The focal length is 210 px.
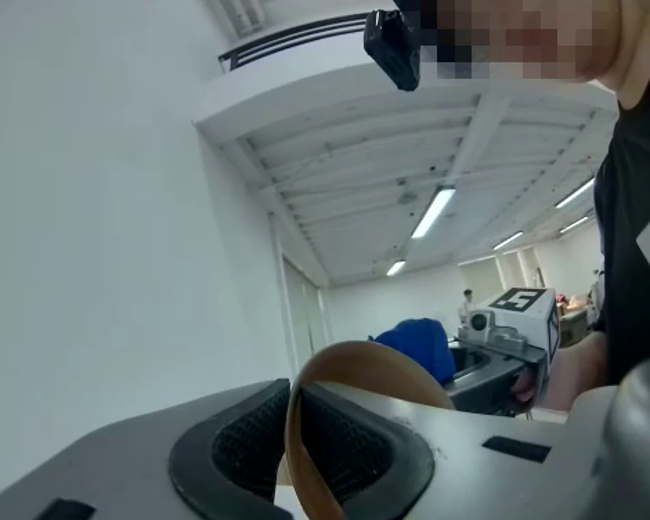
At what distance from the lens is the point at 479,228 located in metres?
4.149

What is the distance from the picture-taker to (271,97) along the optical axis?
88.0 cm

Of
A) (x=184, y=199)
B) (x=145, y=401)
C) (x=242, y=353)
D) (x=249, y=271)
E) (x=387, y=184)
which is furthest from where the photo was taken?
(x=387, y=184)

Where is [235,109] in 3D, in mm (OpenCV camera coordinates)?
(-418, -772, 879)

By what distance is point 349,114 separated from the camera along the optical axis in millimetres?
1341

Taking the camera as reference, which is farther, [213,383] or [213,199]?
[213,199]

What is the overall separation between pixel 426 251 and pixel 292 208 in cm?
380.6

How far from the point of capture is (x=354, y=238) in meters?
3.518

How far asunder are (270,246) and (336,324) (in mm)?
3857

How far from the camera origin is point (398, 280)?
5423 mm

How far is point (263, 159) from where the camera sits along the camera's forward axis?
1.543m

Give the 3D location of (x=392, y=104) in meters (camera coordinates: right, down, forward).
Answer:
(0.499, -1.092, 1.305)

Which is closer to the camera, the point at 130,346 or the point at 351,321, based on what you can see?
the point at 130,346

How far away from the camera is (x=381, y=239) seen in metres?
3.776

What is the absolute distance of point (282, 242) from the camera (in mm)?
2464

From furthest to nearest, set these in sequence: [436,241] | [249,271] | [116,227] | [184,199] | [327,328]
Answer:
[327,328] > [436,241] > [249,271] > [184,199] > [116,227]

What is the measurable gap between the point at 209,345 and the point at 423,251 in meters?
4.992

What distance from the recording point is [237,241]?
1.139 meters

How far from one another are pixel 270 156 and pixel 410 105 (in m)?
1.108

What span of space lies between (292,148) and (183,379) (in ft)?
5.335

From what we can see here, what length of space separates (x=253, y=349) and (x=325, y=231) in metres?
2.230

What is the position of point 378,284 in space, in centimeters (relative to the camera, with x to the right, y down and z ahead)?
(138.9, 61.5, 541.0)

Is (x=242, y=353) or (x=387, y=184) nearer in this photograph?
(x=242, y=353)
